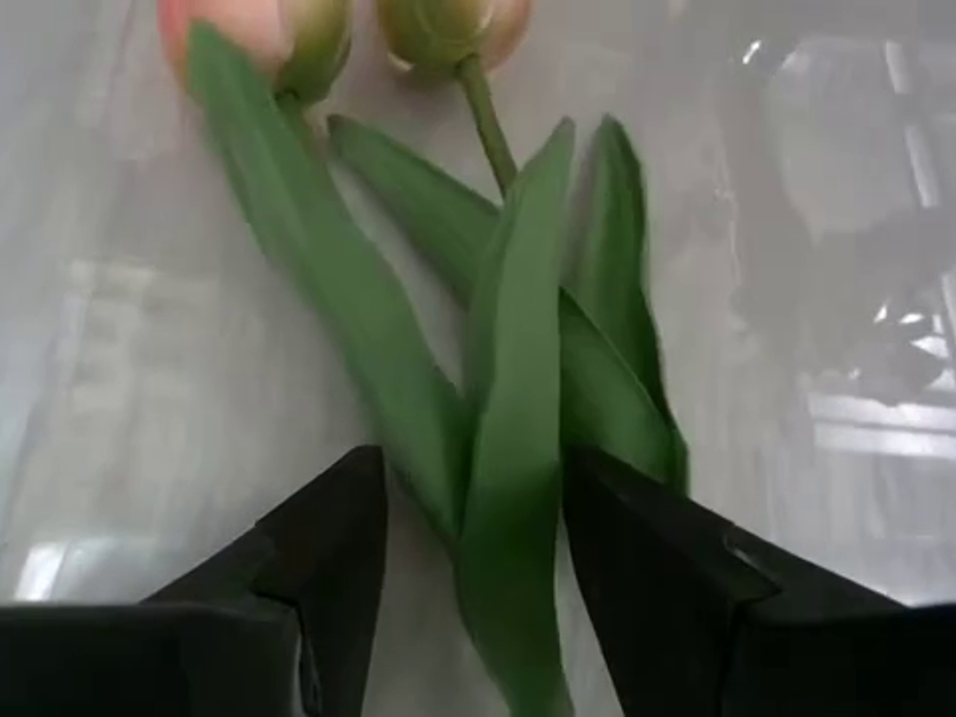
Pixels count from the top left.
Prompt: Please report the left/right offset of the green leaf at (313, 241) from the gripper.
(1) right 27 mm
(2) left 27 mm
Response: 2

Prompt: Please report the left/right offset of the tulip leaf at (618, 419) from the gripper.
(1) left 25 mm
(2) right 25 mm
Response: 2

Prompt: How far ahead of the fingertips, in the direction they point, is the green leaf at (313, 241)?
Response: 13 mm.

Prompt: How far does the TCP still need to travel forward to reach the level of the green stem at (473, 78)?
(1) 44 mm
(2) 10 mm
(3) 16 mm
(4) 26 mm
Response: 1

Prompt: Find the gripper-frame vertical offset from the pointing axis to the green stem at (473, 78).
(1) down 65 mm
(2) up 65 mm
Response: 2

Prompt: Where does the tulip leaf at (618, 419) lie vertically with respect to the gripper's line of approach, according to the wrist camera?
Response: Up 9 mm.

